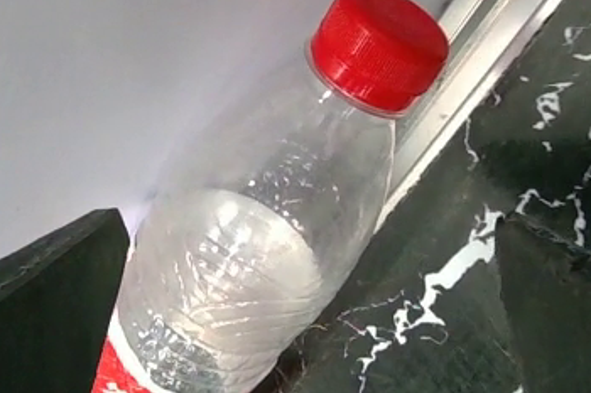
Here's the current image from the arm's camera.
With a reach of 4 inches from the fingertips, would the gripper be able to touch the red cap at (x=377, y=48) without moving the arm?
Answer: yes
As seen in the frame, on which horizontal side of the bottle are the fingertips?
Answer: right
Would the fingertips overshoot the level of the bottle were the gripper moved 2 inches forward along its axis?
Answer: yes
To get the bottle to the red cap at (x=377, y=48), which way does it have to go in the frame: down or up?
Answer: up
